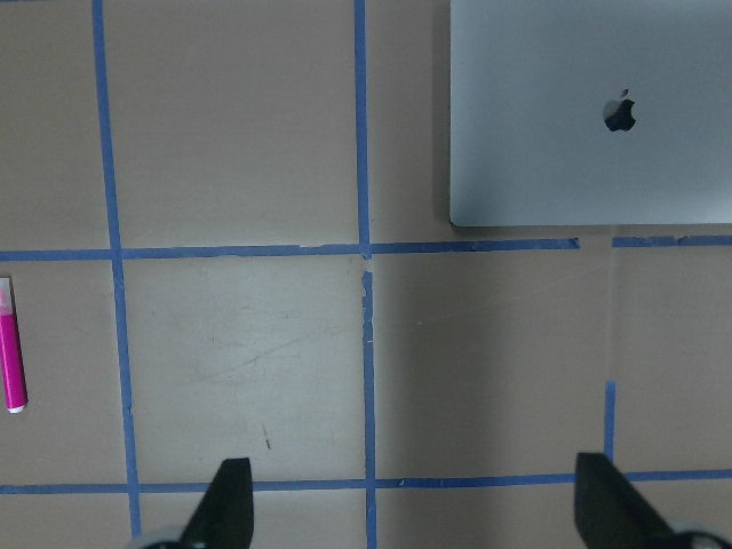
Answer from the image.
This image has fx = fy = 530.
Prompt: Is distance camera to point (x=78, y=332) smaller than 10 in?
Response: No.

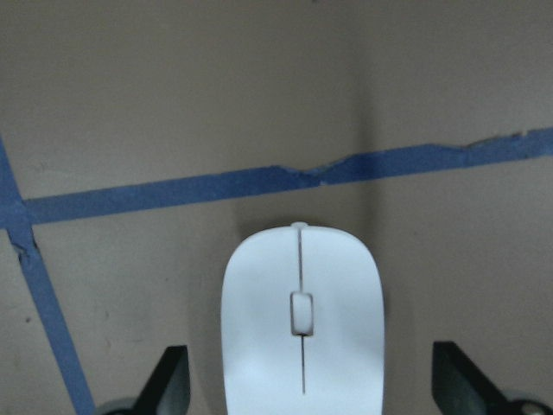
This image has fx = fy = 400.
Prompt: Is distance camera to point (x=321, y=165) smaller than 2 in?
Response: No.

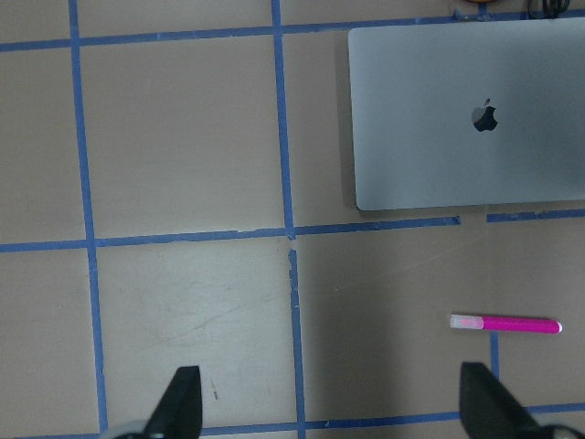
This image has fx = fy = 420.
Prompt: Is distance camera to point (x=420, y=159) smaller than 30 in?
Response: Yes.

